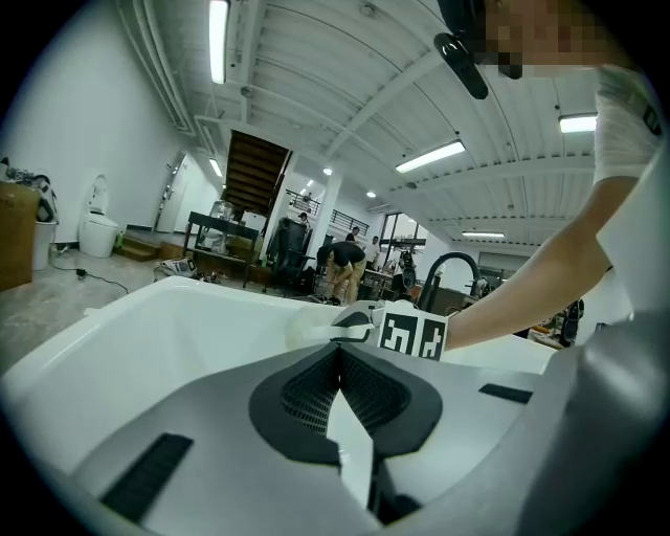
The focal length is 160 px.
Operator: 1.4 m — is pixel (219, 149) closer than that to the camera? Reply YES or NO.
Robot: NO
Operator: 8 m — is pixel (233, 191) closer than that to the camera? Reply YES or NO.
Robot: YES
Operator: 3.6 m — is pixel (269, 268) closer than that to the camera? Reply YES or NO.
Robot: YES
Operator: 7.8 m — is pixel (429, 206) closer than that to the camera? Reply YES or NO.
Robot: YES
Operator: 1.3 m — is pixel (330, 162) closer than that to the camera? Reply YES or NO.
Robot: NO
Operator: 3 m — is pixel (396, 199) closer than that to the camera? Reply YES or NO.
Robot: NO
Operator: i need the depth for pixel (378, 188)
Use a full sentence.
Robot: The z-distance from the camera to pixel (378, 188) is 3.42 m.
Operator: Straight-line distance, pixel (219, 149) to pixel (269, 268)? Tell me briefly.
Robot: Straight-line distance, pixel (219, 149) to pixel (269, 268): 3.26 m.
